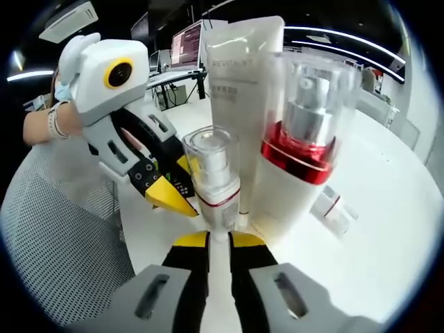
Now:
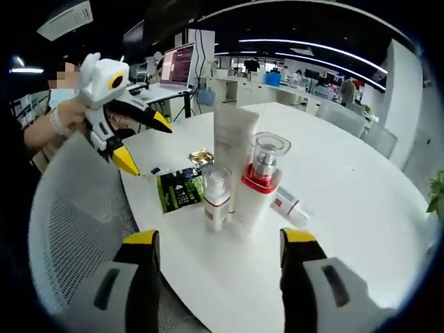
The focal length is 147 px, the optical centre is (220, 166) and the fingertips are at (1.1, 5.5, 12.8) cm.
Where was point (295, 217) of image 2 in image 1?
[333, 219]
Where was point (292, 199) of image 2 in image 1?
[332, 195]
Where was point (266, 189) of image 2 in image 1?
[315, 166]
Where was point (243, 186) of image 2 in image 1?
[266, 164]
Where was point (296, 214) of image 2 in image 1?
[336, 216]
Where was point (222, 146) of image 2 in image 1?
[222, 93]
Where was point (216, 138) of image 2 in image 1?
[212, 84]
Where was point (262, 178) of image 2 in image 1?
[305, 146]
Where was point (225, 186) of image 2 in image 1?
[229, 166]
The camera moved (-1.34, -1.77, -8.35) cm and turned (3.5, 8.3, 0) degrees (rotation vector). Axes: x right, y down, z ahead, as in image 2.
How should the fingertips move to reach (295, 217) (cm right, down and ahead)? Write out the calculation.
Match in image 1: (333, 219)
Lens distortion: too large to triangulate
Depth by eye: about 23.7 cm
Right of the camera: about 13.9 cm
Down from the camera: about 9.5 cm
From the fingertips = (right, down, depth) - fingertips = (13.9, 9.5, 23.7) - (1.1, 5.5, 12.8) = (12.8, 4.0, 10.9) cm
If I closed now, would that point be between the fingertips? no
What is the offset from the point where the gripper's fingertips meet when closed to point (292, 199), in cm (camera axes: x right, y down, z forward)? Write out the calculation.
Match in image 1: (332, 195)
Lens distortion: too large to triangulate
Depth by eye: about 24.8 cm
Right of the camera: about 13.6 cm
Down from the camera: about 6.2 cm
From the fingertips = (right, down, depth) - fingertips = (13.6, 6.2, 24.8) - (1.1, 5.5, 12.8) = (12.5, 0.7, 12.0) cm
If I closed now, would that point be between the fingertips? no
